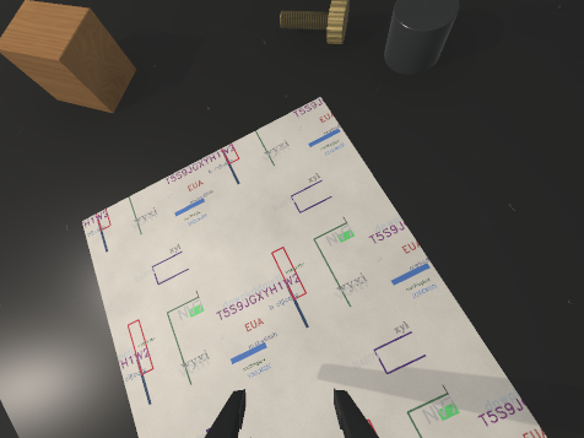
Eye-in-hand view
### How far to the side of the end effector does the block located at (68, 54) lie in inches?
Left: 6.2 inches

### how do i move the hand so it points straight at the cylinder located at (418, 33), left/right and up/down
Give it in inches.
Right: 3.2 inches; up: 8.0 inches

### pointing at the bolt located at (320, 21): required horizontal and vertical move
Give it in inches.
Right: 0.9 inches; up: 9.2 inches

### to point at the sheet of paper located at (297, 315) how must the gripper move in left right and up down
Give it in inches.
Right: 0.2 inches; up: 1.0 inches

